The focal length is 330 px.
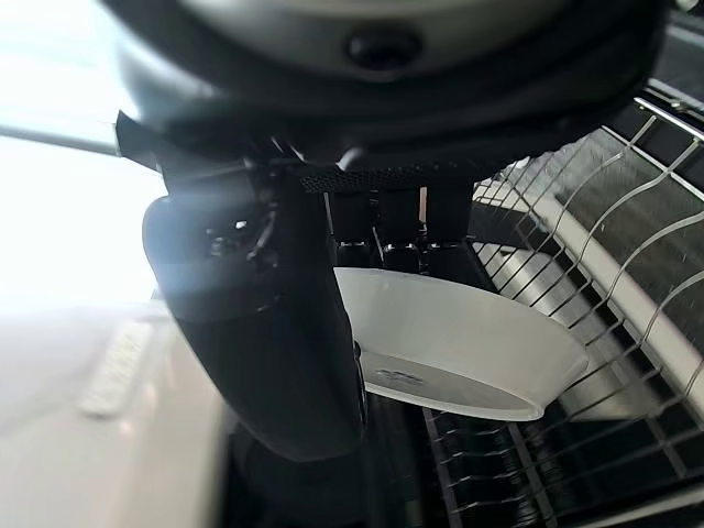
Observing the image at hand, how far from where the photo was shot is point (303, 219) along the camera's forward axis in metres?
0.065

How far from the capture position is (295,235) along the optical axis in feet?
0.208

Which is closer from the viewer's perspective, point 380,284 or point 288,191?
point 288,191

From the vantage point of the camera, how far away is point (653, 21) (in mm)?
43

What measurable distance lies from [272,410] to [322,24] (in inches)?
3.04

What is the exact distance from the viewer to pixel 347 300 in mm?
116

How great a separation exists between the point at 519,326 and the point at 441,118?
0.093m

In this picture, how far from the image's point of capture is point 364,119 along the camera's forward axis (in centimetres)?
4.9

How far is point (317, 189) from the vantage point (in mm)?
69

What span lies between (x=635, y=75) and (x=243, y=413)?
0.330 ft

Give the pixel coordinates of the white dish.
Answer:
(462,348)

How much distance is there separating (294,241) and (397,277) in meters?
0.058

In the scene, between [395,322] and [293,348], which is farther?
[395,322]

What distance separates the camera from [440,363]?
0.382ft

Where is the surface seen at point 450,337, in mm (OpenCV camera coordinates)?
(34, 21, 114)

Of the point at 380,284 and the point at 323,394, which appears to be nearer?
the point at 323,394

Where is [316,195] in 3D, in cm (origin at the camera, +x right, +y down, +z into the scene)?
(-0.7, -1.6, 6.8)

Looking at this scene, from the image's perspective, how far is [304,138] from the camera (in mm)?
52
